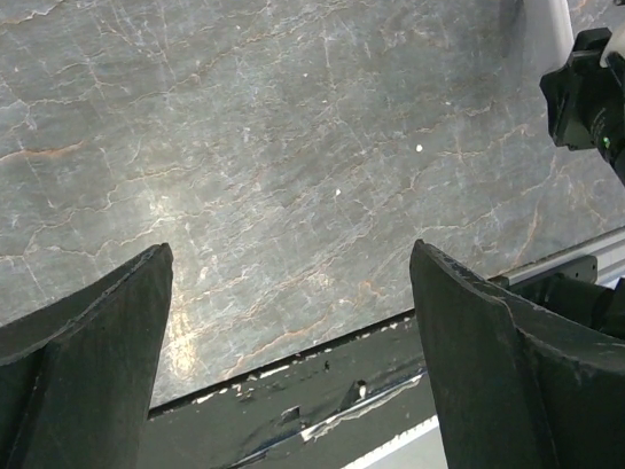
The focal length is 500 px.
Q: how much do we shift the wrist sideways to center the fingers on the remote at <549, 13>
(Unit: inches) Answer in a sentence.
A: The lateral offset of the remote at <549, 13> from the gripper fingertips is 9.6 inches right.
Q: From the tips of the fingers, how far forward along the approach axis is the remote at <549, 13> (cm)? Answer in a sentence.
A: Along where the gripper points, the separation between its tips and the remote at <549, 13> is 35.3 centimeters.
